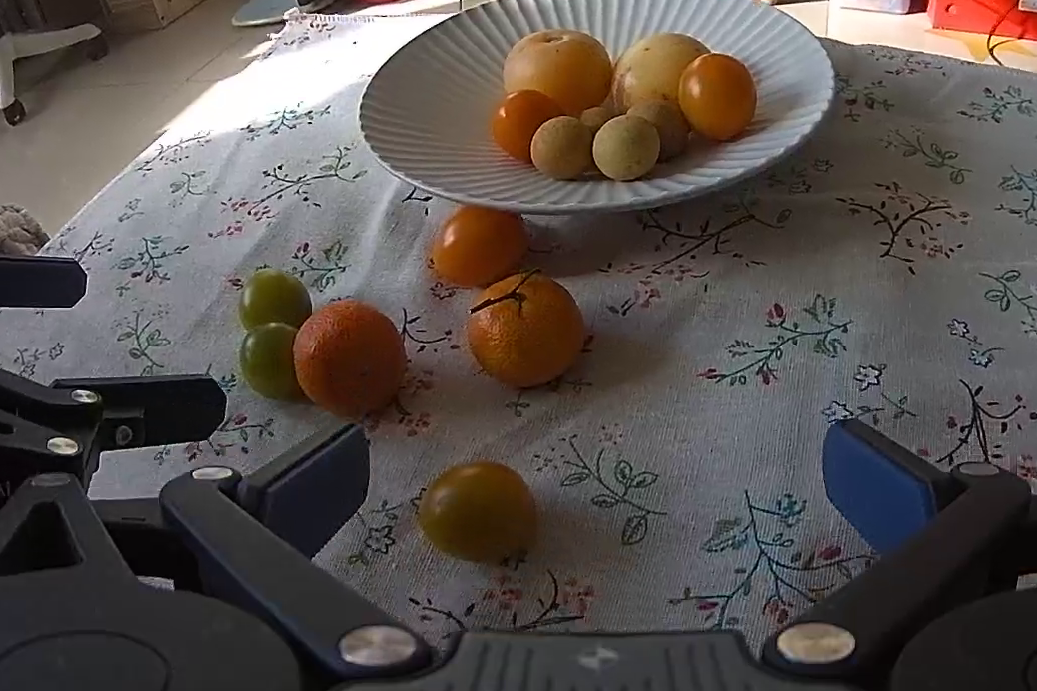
Is the orange tomato at x=480, y=244 too wide for a parallel gripper with a 1 cm stroke? (Y/N)
Y
Is the small yellow-orange tomato at x=477, y=511 more than 2 cm in width? (Y/N)
Y
Seen from the camera, does the white ribbed plate at x=423, y=136 appear farther or closer than the small yellow-orange tomato at x=477, y=511?
farther
